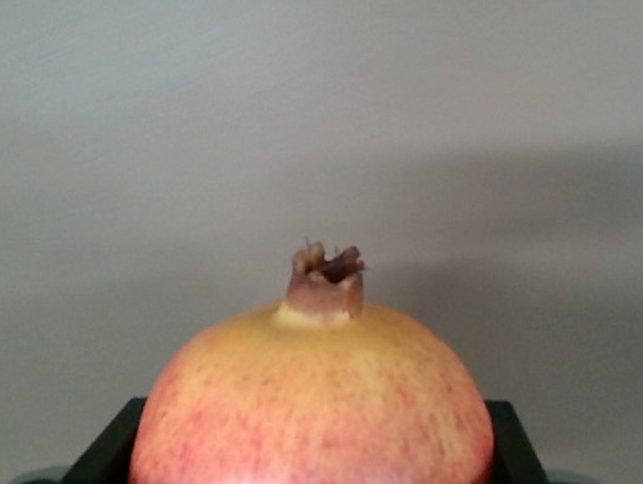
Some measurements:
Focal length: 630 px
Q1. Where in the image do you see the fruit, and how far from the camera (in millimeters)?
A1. column 313, row 452, 106 mm

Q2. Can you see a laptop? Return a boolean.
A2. False

